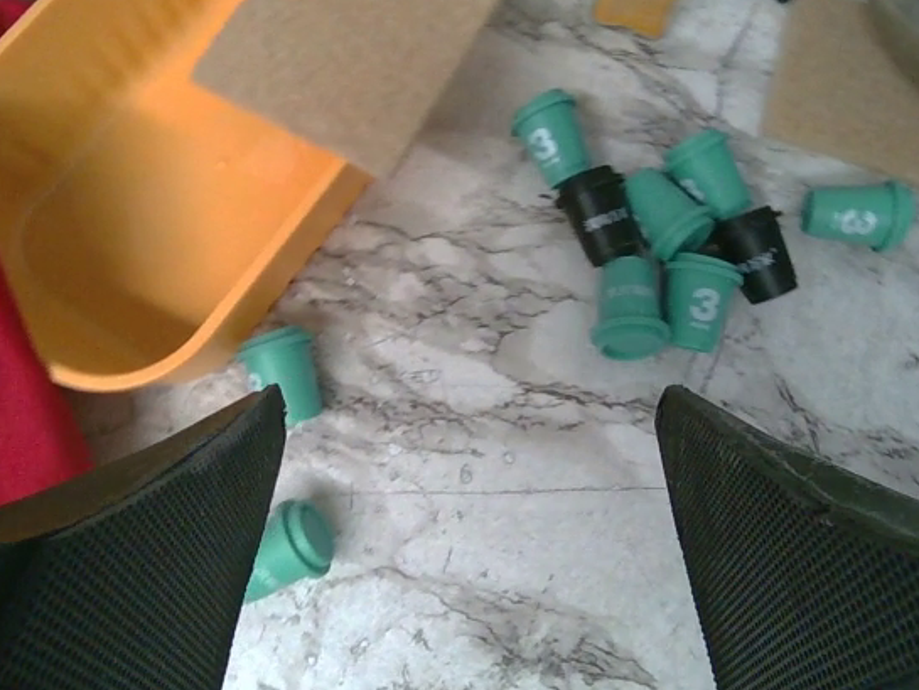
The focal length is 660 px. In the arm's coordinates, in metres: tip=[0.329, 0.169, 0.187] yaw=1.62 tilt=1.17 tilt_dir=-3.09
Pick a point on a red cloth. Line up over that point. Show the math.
Red cloth: pixel (10, 442)
Going straight down, the gripper lands at: (467, 473)
Offset right in the picture: about -0.174 m
Offset up in the picture: about 0.005 m
Picture right, in the arm's axes = (cos(yaw), sin(yaw)) = (cos(1.62), sin(1.62)) = (-0.049, 0.999)
Picture up, in the arm's axes = (-sin(yaw), cos(yaw)) = (-0.999, -0.049)
Move = offset right * picture right + offset up * picture up = -0.174 * (-0.049, 0.999) + 0.005 * (-0.999, -0.049) = (0.004, -0.174) m
Target = tip + move = (0.329, 0.169) + (0.004, -0.174) = (0.333, -0.005) m
Length of the move = sqrt(0.004^2 + (-0.174)^2) = 0.174 m
Lined up before the move (within 0.02 m)? 0.174 >= 0.02, so no
